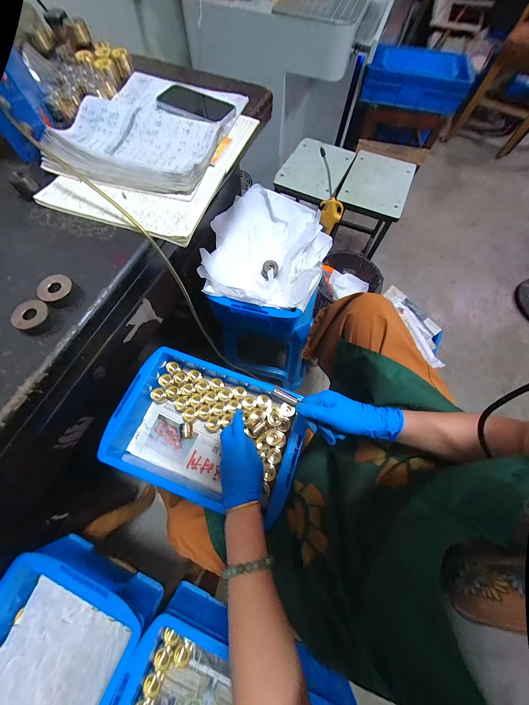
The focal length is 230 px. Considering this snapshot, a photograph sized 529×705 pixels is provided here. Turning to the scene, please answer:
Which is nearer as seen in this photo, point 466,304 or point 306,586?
point 306,586

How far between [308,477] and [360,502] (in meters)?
0.11

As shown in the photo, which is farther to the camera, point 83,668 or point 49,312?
point 83,668

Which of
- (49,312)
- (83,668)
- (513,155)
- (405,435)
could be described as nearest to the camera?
(49,312)

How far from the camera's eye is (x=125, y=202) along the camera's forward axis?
359mm

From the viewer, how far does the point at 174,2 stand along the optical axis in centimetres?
83.3

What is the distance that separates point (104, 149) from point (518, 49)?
7.658 feet

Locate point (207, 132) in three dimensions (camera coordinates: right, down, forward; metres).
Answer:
(-0.100, -0.381, 0.396)

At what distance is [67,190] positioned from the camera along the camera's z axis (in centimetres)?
36.5

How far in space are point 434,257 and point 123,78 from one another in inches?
59.44

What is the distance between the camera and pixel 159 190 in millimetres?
367

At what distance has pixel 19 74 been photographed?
0.41m

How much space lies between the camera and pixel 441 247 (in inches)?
51.89

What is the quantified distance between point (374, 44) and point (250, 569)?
146.6 cm

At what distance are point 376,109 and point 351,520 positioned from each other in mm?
1736

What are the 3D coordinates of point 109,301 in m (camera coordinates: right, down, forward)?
(-0.212, -0.069, 0.312)

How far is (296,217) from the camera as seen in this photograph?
624mm

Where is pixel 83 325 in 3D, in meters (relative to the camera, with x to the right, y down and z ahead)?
(-0.232, -0.035, 0.292)

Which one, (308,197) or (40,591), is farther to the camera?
(308,197)

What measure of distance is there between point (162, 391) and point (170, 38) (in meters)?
1.37

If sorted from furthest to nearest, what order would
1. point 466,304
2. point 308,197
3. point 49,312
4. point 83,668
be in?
point 466,304, point 308,197, point 83,668, point 49,312

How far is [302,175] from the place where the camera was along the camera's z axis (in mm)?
869

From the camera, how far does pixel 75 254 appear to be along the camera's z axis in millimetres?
325
